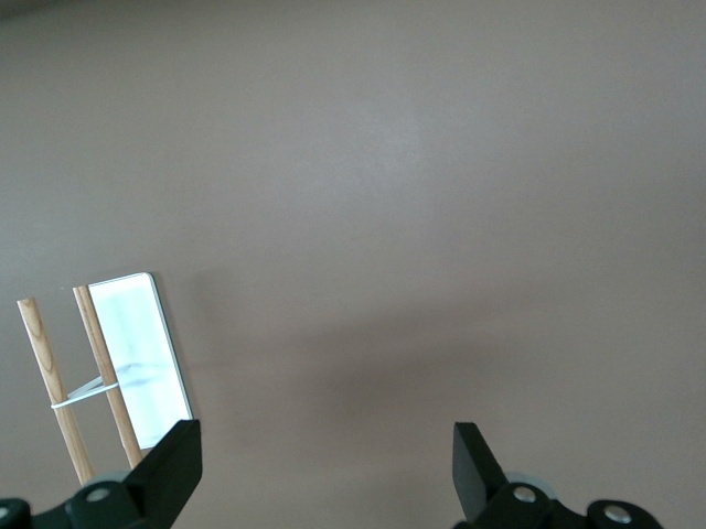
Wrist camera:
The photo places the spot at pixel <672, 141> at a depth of 0.506 m.
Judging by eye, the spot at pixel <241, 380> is 0.581 m from the camera.
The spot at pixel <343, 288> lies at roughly 0.556 m from the camera.
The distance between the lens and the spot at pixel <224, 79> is 0.533 m.
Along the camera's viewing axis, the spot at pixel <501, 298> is 0.543 m out.
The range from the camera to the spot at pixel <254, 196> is 0.549 m.
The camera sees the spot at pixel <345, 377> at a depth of 0.571 m.
